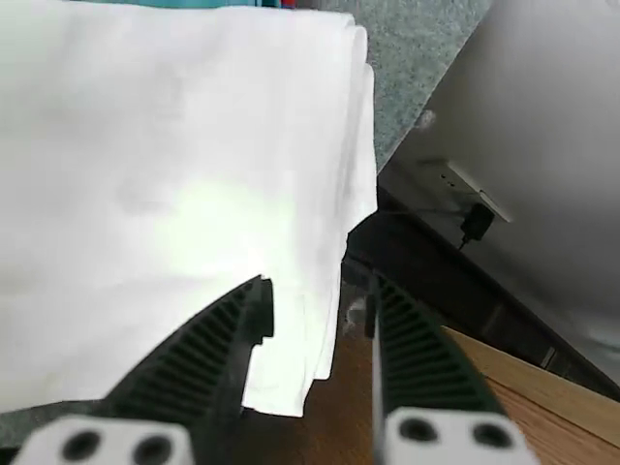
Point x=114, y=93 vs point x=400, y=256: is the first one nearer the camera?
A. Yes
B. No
A. Yes

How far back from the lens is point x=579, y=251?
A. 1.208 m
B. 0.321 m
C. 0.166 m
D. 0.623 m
D. 0.623 m

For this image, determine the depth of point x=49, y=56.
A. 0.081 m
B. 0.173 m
B. 0.173 m

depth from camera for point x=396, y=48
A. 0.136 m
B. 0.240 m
B. 0.240 m

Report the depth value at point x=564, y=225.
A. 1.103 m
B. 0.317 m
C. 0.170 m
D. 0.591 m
D. 0.591 m

